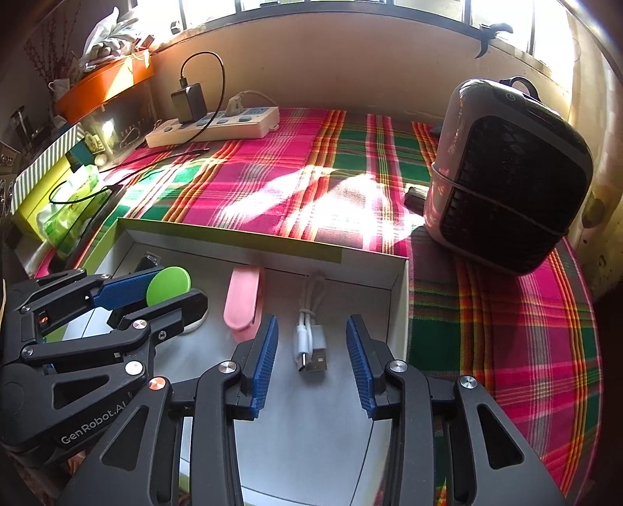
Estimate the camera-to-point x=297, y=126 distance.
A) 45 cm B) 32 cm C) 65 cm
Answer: B)
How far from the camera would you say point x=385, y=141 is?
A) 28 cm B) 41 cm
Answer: A)
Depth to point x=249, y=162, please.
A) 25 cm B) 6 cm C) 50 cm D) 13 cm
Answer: A)
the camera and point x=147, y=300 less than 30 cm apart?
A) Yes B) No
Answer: A)
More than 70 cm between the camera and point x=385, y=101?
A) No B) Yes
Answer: A)
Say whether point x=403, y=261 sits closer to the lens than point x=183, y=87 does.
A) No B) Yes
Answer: B)
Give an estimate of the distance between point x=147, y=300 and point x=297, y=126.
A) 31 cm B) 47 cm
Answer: A)
